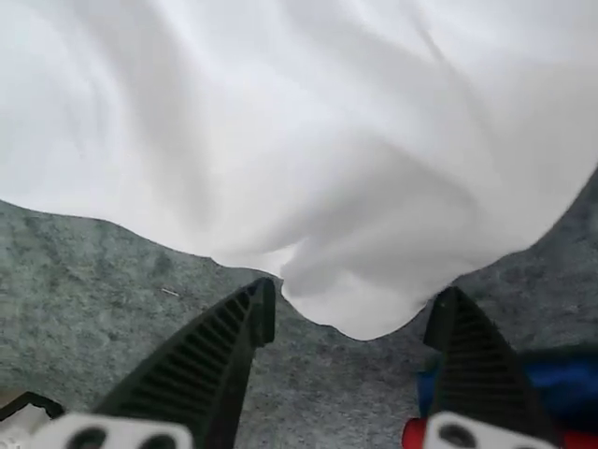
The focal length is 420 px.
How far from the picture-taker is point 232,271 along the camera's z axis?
0.544ft

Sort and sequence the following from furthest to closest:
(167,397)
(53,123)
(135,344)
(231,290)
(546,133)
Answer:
1. (135,344)
2. (231,290)
3. (53,123)
4. (546,133)
5. (167,397)

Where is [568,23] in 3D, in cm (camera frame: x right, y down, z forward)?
(6.5, -5.0, 10.5)

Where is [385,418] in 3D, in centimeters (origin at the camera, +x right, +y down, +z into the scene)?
(3.8, 9.4, 20.5)

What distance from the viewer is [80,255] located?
0.173 meters

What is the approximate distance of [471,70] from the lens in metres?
0.110

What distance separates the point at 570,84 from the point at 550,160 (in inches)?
0.78

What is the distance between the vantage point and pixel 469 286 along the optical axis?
15.2cm

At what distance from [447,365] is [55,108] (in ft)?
0.437

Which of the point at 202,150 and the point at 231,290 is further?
the point at 231,290

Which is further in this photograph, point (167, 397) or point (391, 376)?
point (391, 376)

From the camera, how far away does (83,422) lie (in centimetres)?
7.4

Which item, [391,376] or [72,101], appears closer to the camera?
[72,101]

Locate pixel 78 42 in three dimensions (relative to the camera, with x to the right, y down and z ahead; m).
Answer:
(-0.065, -0.052, 0.121)

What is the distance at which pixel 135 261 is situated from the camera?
0.170 meters

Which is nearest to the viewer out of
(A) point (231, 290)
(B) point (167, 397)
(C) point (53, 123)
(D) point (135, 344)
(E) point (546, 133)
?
(B) point (167, 397)

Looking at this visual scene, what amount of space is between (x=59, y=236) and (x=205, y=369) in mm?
112

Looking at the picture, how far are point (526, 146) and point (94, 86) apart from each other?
125 millimetres

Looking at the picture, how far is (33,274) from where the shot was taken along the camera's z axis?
0.184m

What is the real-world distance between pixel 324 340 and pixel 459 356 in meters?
0.093

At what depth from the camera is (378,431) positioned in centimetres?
21.2

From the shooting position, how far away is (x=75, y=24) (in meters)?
0.120

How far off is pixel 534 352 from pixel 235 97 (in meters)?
0.146
